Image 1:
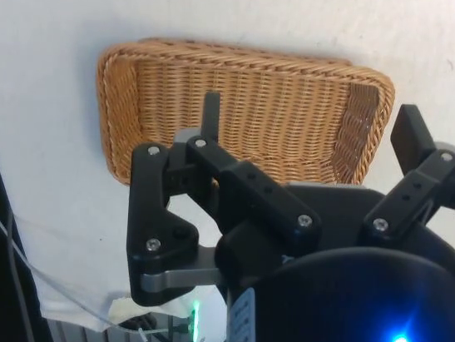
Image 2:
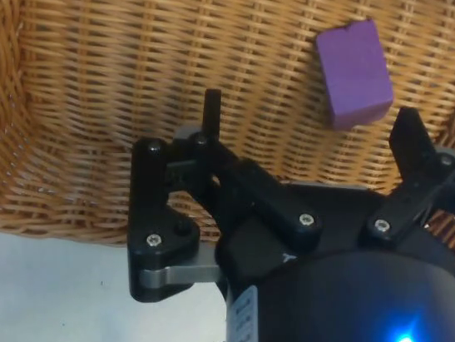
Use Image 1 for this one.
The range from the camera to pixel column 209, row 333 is 81.2 centimetres.
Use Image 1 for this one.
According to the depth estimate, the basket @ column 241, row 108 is 57.9 centimetres from the camera.
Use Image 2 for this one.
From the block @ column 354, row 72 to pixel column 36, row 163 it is 17.8 centimetres.
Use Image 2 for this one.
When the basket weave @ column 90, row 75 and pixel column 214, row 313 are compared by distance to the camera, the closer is the basket weave @ column 90, row 75.
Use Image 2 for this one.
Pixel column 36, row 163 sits 28.6 centimetres from the camera.
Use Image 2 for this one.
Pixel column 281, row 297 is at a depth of 11.3 centimetres.
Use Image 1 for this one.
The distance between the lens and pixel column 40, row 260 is 79.4 centimetres.
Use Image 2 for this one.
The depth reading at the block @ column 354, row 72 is 24.9 centimetres.
